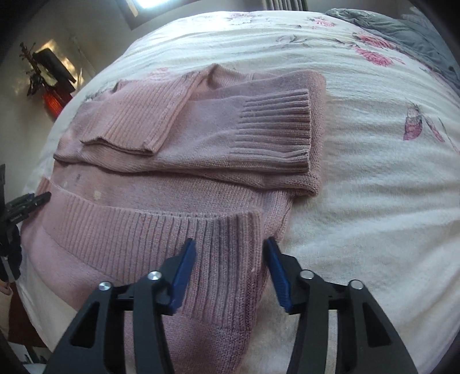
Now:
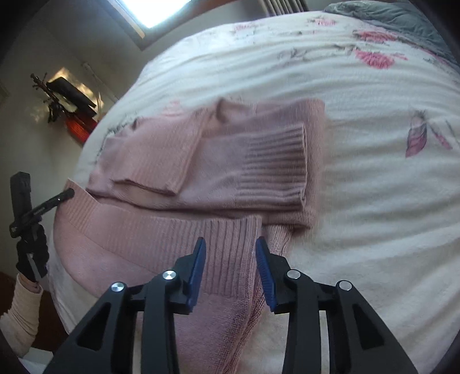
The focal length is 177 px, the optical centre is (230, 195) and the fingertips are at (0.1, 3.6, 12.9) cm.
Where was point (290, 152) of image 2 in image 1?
[294, 113]
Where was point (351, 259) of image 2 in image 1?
[361, 231]
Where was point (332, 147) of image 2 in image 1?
[333, 120]
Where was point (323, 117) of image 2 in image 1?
[324, 91]
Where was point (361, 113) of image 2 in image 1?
[361, 95]
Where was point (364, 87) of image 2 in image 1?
[363, 75]
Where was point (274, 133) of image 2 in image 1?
[275, 96]
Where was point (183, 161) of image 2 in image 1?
[166, 119]
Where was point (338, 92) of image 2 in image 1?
[338, 75]
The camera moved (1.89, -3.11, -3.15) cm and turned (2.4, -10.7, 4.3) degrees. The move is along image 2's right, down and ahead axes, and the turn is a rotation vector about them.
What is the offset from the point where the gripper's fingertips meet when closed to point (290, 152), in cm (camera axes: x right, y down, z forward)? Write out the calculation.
Same point in image 1: (294, 113)
Lens distortion: too large to triangulate
Estimated depth ~ 16.3 cm
Right of the camera ~ 5.9 cm
Down from the camera ~ -4.3 cm
Offset = (right, down, depth) - fingertips = (5.9, -4.3, 16.3) - (0.1, 3.6, 12.9) = (5.8, -7.9, 3.4) cm
Would the fingertips close on that exact spot? no
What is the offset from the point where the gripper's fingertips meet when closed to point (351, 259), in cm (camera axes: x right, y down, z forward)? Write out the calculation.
Same point in image 1: (361, 231)
Lens distortion: too large to triangulate
Estimated depth ~ 11.8 cm
Right of the camera ~ 10.3 cm
Down from the camera ~ 5.5 cm
Offset = (right, down, depth) - fingertips = (10.3, 5.5, 11.8) - (0.1, 3.6, 12.9) = (10.2, 1.9, -1.1) cm
Would the fingertips close on that exact spot? no
